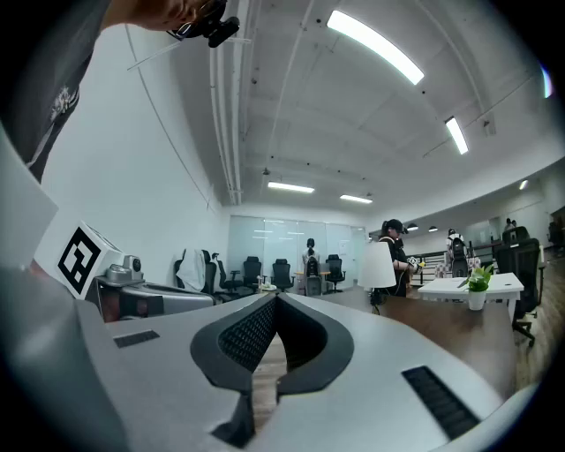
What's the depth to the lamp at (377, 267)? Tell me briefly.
I'd estimate 0.43 m.
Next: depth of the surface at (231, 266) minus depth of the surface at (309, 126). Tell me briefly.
Depth difference is 1.19 m.
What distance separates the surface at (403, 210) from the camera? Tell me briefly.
Somewhere near 3.61 m.
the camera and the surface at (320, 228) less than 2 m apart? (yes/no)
no
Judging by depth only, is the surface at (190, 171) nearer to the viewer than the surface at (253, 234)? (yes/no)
yes
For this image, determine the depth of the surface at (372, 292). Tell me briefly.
Looks like 0.48 m.
